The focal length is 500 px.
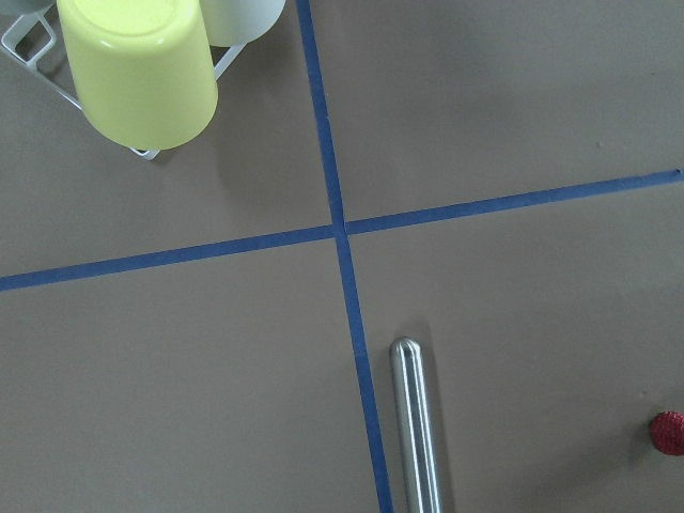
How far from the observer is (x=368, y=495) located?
357mm

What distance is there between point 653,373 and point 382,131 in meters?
0.272

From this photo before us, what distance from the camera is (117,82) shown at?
0.233 metres

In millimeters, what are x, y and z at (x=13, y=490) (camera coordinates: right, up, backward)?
(-229, -161, -343)

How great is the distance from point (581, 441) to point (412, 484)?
0.131 m

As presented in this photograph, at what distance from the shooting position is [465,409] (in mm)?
363

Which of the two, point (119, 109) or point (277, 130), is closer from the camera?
point (119, 109)

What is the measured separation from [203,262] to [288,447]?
145mm

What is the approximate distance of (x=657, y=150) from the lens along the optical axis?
377 millimetres

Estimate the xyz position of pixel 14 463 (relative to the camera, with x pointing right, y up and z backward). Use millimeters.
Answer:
(-229, -142, -344)

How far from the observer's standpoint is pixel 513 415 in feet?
1.196

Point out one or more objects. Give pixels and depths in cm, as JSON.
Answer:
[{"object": "strawberry", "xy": [669, 431], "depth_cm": 35.1}, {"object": "yellow cup", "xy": [140, 71], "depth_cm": 22.9}, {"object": "steel rod", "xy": [416, 426], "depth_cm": 35.0}]

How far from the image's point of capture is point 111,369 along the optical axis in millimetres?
350

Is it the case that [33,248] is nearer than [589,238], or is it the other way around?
[33,248]

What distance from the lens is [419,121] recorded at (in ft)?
1.207

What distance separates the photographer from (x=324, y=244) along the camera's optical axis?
361mm

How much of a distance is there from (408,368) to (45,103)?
1.049 ft
